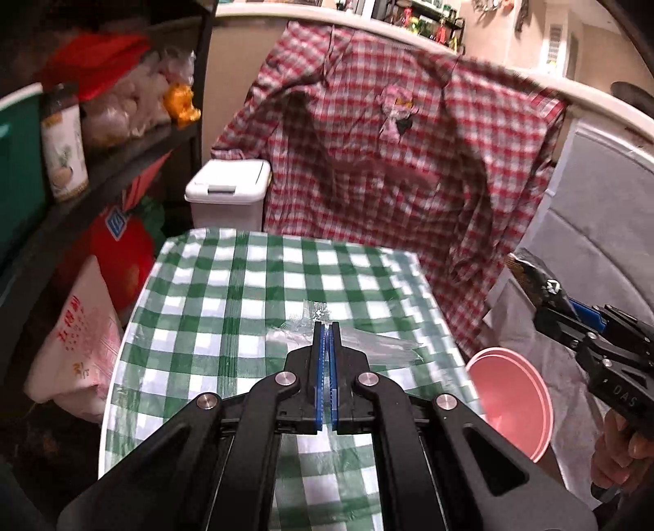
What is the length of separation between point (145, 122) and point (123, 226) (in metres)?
0.266

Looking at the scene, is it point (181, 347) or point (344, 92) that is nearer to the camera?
point (181, 347)

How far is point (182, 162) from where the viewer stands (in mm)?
612

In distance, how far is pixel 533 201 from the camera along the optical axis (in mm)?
422

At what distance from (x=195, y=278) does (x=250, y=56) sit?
0.597 m

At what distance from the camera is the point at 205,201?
50.2 centimetres

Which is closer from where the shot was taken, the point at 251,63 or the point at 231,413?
the point at 231,413

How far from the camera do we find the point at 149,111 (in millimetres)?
417

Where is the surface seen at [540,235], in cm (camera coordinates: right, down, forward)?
(46.8, -6.6, 40.4)

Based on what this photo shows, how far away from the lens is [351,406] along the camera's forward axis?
6.9cm

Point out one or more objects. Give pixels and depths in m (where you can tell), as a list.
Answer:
- pink bin [511, 404]: 0.373 m
- clear plastic wrapper [368, 345]
- white sack [77, 339]
- white lidded trash can [229, 192]: 0.512 m
- red checked shirt [388, 163]: 0.610 m
- black bag [531, 274]

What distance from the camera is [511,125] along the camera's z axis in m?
0.376

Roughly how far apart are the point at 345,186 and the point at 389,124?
22.1 cm

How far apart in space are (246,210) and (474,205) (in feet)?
1.750

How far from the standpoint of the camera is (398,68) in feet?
1.535

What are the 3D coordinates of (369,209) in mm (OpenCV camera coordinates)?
(124, -166, 722)

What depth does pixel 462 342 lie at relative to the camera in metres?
0.642

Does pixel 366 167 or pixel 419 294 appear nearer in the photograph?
pixel 419 294
